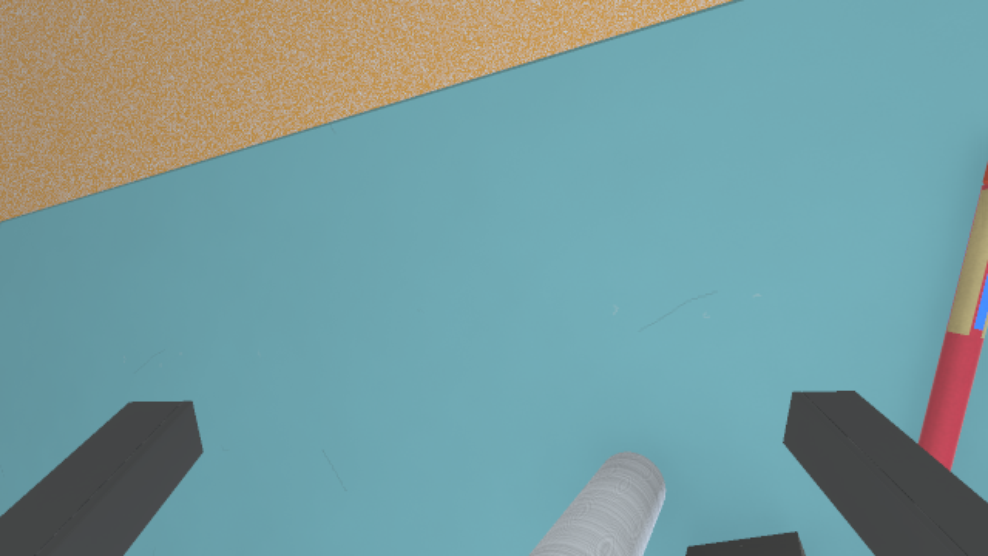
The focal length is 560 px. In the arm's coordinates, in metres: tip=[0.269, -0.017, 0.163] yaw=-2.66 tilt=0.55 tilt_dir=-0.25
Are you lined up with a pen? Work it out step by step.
Pen: at (960, 345)
Where the gripper would land: (613, 357)
Gap right in the picture ≈ 0.090 m
Gap up in the picture ≈ 0.007 m
Picture right, in the arm's axes = (cos(yaw), sin(yaw)) = (cos(-2.66), sin(-2.66)) = (-0.886, -0.463)
Picture up, in the arm's axes = (-sin(yaw), cos(yaw)) = (0.463, -0.886)
Move = gap right · picture right + gap up · picture up = 0.090 · (-0.886, -0.463) + 0.007 · (0.463, -0.886) = (-0.076, -0.048) m
Target = tip + move = (0.269, -0.017) + (-0.076, -0.048) = (0.193, -0.065) m
Distance to move = √((-0.076)² + (-0.048)²) = 0.090 m
Lined up (within 0.02 m)? 0.090 ≥ 0.02, so no
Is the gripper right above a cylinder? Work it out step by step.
Cylinder: at (610, 511)
Where the gripper would land: (613, 357)
Gap right in the picture ≈ 0.009 m
Gap up in the picture ≈ -0.032 m
Picture right, in the arm's axes = (cos(yaw), sin(yaw)) = (cos(-2.66), sin(-2.66)) = (-0.886, -0.463)
Picture up, in the arm's axes = (-sin(yaw), cos(yaw)) = (0.463, -0.886)
Move = gap right · picture right + gap up · picture up = 0.009 · (-0.886, -0.463) + (-0.032) · (0.463, -0.886) = (-0.023, 0.024) m
Target = tip + move = (0.269, -0.017) + (-0.023, 0.024) = (0.246, 0.007) m
Distance to move = √((-0.023)² + 0.024²) = 0.033 m
Lined up (within 0.02 m)? 0.033 ≥ 0.02, so no
